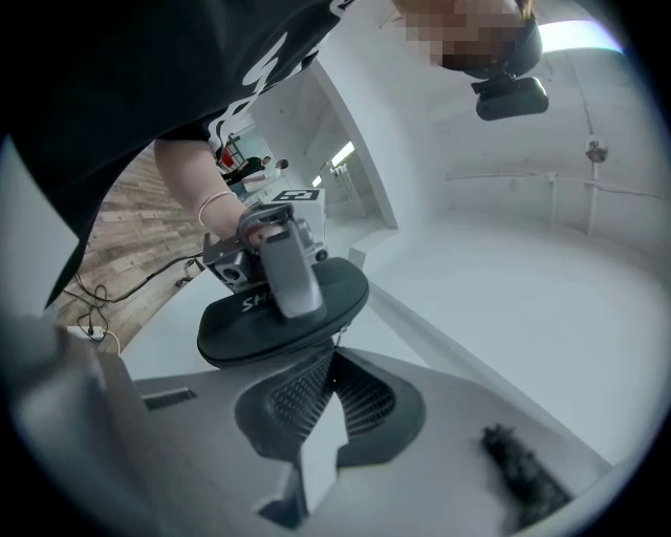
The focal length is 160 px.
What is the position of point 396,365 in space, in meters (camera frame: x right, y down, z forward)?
(0.032, 0.054, 0.073)

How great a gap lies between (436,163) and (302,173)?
172.36 inches

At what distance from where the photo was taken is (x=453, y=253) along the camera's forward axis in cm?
123.9

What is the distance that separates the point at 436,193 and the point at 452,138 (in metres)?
0.74

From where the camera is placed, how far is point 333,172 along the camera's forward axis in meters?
4.01

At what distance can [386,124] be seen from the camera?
1.29m

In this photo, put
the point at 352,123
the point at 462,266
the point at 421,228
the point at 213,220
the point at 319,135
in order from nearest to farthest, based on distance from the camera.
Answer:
the point at 213,220
the point at 462,266
the point at 352,123
the point at 421,228
the point at 319,135

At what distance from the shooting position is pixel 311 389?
78 mm

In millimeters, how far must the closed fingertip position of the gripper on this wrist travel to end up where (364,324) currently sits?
1252

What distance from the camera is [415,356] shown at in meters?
0.82

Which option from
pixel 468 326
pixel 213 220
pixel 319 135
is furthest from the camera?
pixel 319 135

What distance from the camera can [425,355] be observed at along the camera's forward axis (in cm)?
80.0

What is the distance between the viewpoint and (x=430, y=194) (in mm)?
1748

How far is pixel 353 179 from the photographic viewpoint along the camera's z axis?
3.70 m

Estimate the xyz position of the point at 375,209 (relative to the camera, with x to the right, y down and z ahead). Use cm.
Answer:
(96.1, -137.4, 369.8)

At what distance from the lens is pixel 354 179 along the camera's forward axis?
11.980 feet

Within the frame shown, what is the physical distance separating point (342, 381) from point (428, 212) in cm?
222.9

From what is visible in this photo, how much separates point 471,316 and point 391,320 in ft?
1.88

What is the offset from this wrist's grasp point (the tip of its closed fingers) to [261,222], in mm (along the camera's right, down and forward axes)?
(-68, -95, 40)

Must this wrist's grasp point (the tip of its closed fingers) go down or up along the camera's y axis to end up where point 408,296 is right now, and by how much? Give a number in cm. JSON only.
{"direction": "down", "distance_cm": 18.2}

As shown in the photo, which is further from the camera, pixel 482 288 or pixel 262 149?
pixel 262 149

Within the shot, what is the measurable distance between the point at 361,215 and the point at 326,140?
222.4 centimetres

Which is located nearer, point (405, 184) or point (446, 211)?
point (405, 184)

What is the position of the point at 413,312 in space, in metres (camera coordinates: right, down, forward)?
(0.517, 0.316, 0.978)

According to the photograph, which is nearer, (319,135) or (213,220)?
(213,220)

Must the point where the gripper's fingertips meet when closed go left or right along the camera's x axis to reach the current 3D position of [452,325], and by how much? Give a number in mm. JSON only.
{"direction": "right", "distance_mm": 666}

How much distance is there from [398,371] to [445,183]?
2.54 m
